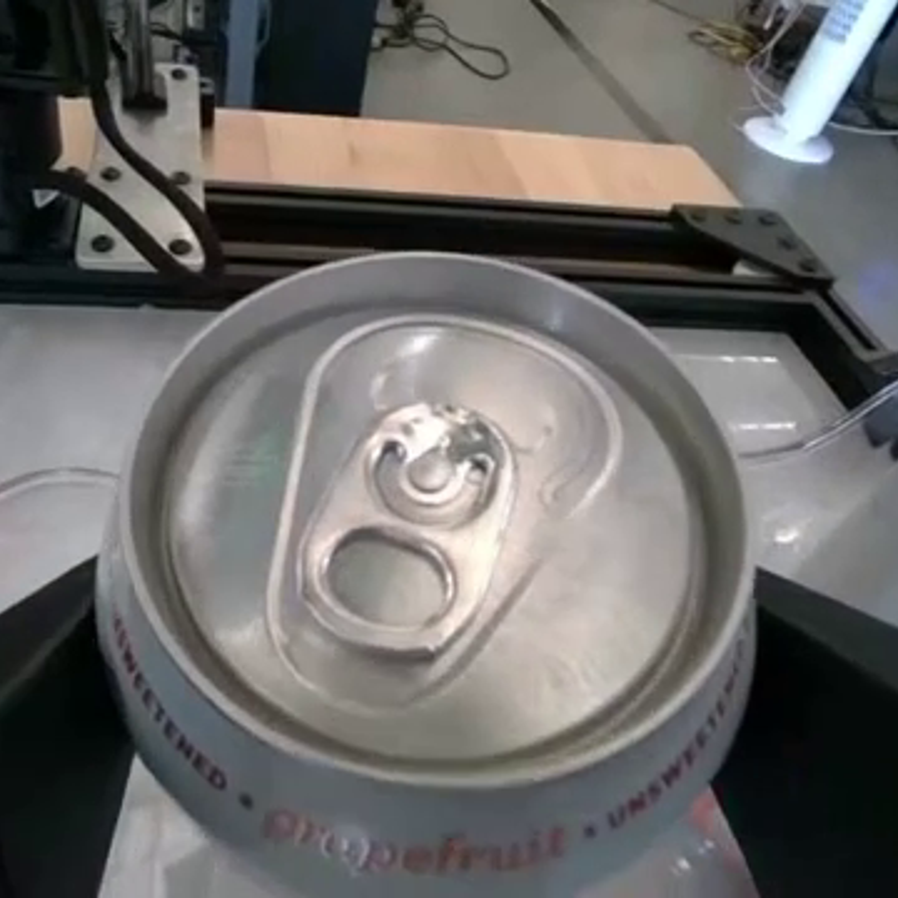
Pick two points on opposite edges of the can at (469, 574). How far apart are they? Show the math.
Real size ~ 6.4 cm
Endpoints: (98, 574), (752, 574)
Size in the image = 752 - 98 = 654 px
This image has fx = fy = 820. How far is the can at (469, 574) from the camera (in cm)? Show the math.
Distance = focal length * real size / size in the image = 820 * 6.4 / 654 = 8.0 cm
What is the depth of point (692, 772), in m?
0.077
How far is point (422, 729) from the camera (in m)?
0.074
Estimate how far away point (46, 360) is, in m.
0.302
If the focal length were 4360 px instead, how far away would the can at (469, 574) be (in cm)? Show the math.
Distance = focal length * real size / size in the image = 4360 * 6.4 / 654 = 42.7 cm
